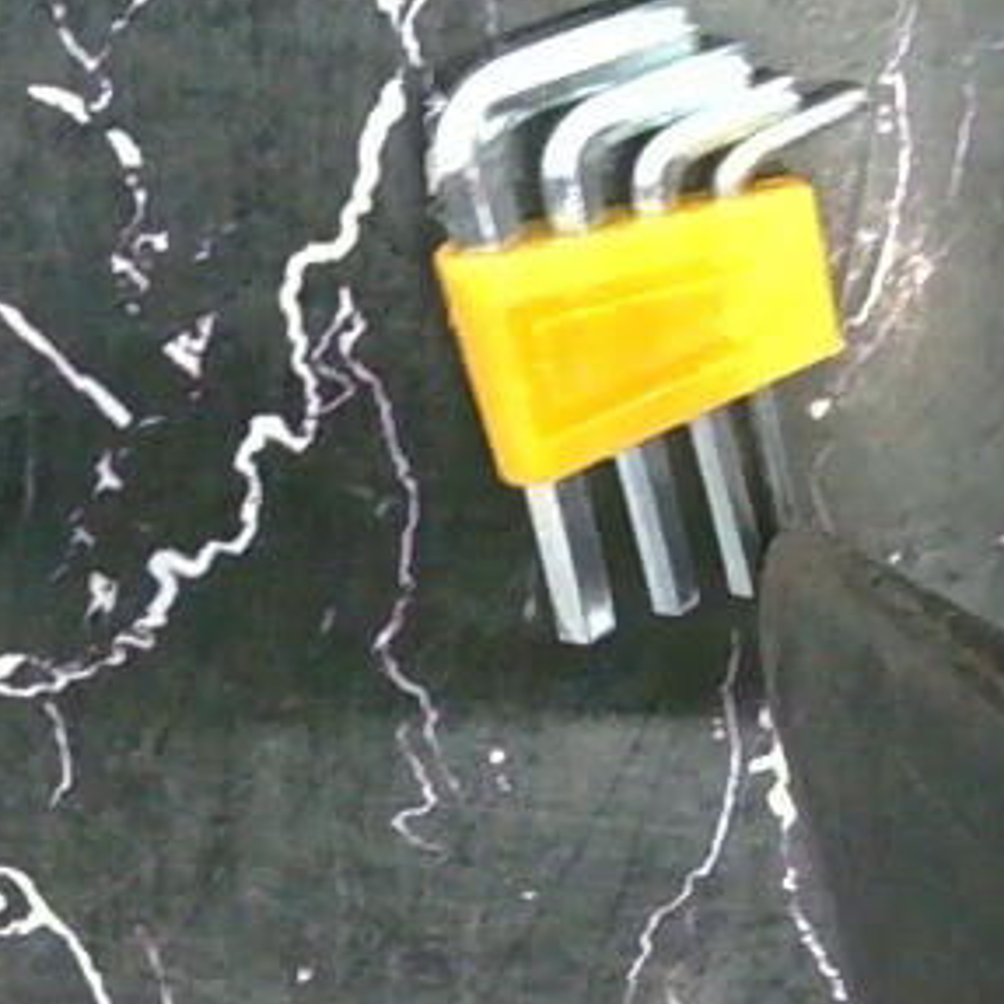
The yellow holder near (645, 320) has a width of 0.8 inches.
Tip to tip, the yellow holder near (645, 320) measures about 1.3 inches.
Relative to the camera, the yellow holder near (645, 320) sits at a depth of 5.3 inches.
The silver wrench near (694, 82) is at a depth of 5.2 inches.
